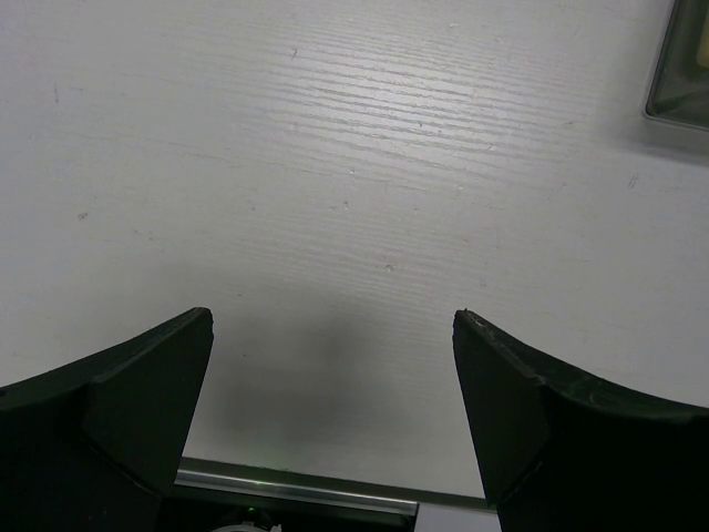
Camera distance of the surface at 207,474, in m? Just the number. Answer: 0.261
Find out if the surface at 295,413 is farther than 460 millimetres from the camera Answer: no
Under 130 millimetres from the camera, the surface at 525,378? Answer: yes
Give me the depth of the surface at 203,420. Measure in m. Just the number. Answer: 0.257
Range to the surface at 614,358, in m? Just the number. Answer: 0.254
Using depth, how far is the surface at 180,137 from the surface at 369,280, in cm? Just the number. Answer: 12.8
